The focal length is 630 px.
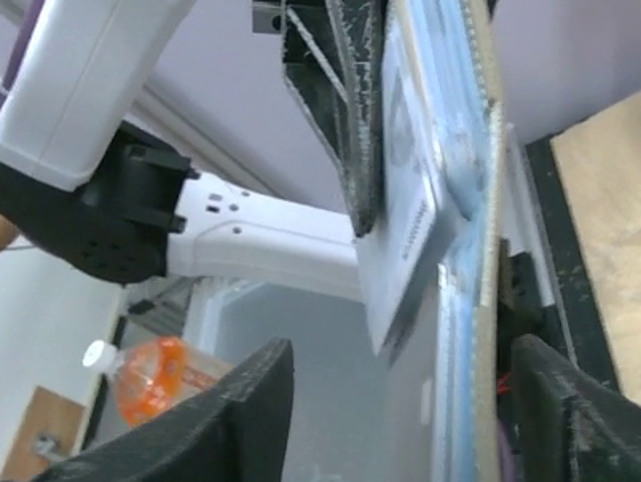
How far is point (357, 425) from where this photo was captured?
64.7 cm

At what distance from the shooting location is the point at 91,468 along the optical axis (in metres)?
0.075

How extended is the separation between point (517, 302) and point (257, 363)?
0.461 meters

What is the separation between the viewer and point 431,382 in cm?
14.1

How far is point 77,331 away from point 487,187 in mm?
3045

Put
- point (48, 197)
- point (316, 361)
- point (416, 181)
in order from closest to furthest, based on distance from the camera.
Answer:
point (416, 181)
point (48, 197)
point (316, 361)

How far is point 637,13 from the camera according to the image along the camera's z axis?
2.044 ft

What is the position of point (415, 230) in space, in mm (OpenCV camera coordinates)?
(23, -2, 152)

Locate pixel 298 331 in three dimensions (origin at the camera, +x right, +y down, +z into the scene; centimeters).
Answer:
(-2.6, 11.5, 80.4)

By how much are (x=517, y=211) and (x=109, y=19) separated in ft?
1.539

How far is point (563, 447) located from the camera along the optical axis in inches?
3.70

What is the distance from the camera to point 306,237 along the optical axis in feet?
1.519

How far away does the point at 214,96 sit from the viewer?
72.8 centimetres

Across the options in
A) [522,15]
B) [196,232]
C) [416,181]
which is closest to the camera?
[416,181]

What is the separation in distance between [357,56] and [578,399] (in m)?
0.117

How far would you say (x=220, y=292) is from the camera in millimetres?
1002

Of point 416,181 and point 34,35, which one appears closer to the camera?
point 416,181

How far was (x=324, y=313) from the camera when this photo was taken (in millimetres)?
789

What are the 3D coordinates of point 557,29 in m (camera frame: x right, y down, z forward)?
(0.249, -0.223, 0.644)

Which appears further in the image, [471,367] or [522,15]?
[522,15]

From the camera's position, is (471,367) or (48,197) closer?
(471,367)

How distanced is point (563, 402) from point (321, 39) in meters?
0.146

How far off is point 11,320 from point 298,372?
234.6 centimetres
